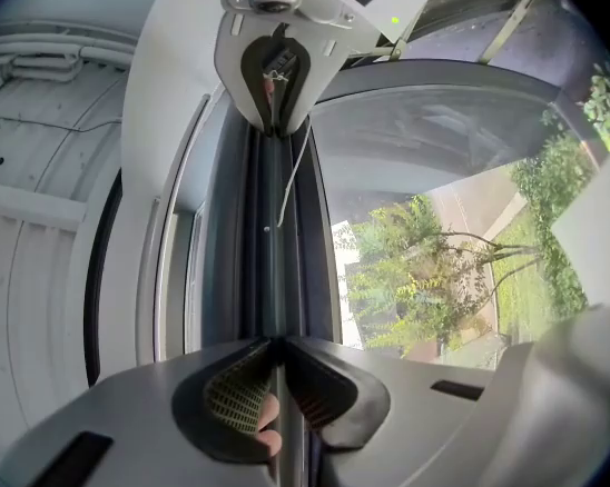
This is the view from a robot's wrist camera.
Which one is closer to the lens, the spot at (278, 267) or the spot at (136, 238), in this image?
The spot at (278, 267).
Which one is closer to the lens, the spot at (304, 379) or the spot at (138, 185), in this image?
The spot at (304, 379).
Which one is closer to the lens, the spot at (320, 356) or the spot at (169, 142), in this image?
The spot at (320, 356).
